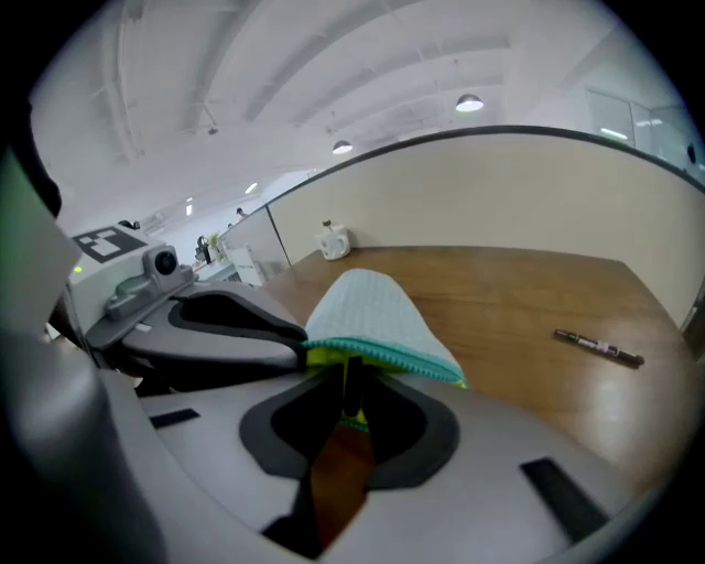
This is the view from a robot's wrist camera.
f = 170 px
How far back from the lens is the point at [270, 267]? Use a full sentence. Relative to the camera, the point at [270, 267] sits at a depth of 103.8 cm.
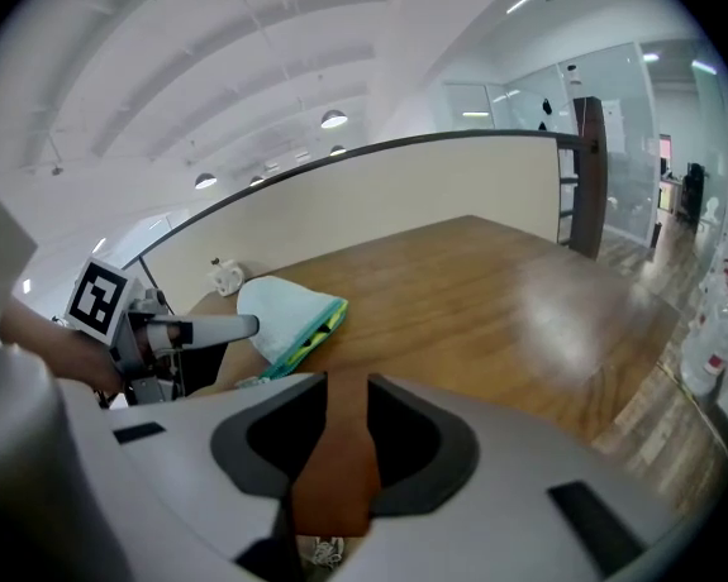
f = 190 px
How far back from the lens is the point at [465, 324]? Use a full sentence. Relative to the camera, the point at [465, 324] sits at a depth of 21.4 cm.
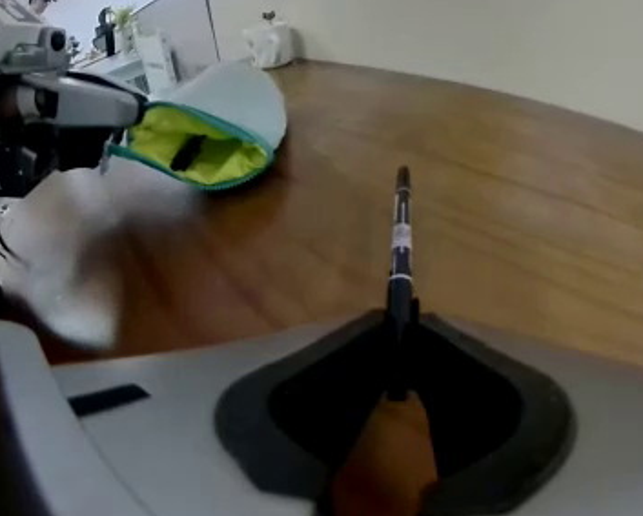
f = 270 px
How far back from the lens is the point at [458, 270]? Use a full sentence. Relative to the camera, the point at [458, 270] sits at a depth of 14.9 cm.
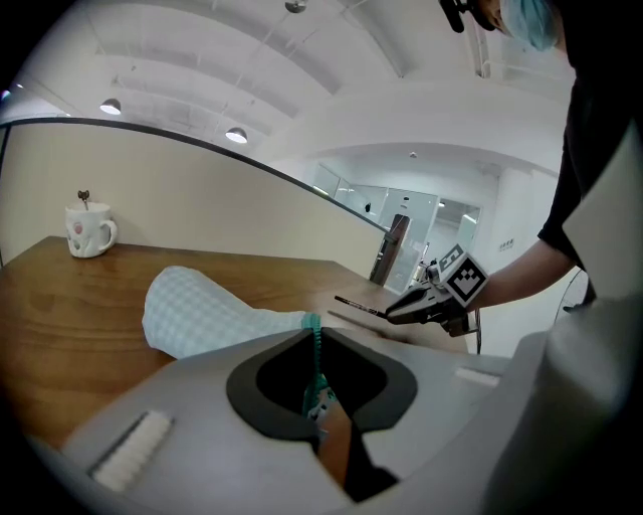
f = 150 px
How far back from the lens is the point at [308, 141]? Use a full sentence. Relative to the camera, the point at [308, 141] sits at a depth of 273.1 cm.
